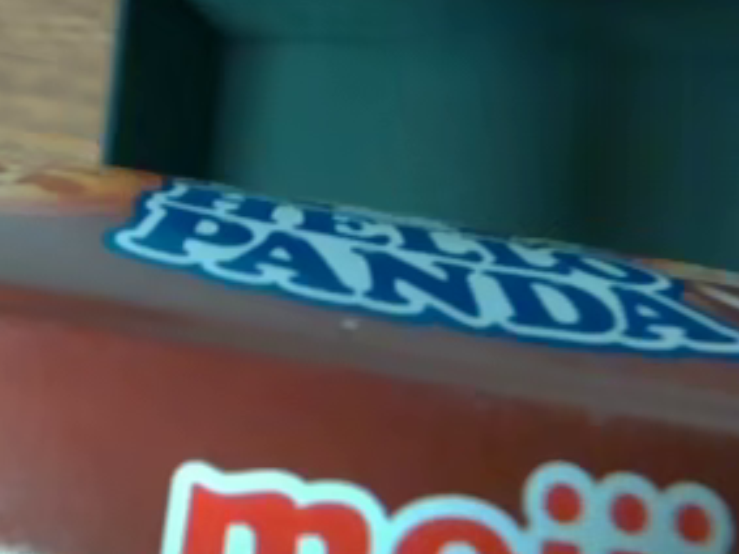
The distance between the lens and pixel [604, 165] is 26.3 centimetres.
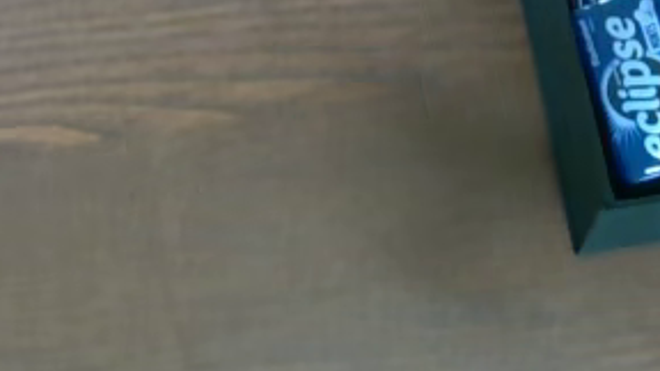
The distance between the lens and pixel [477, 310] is 34.5 centimetres.
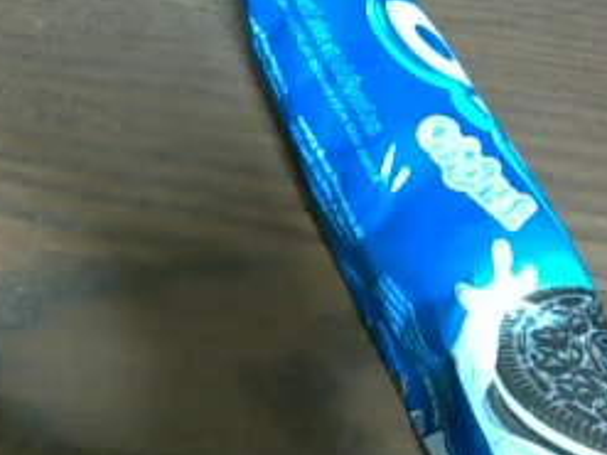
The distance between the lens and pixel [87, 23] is 22.8 centimetres.
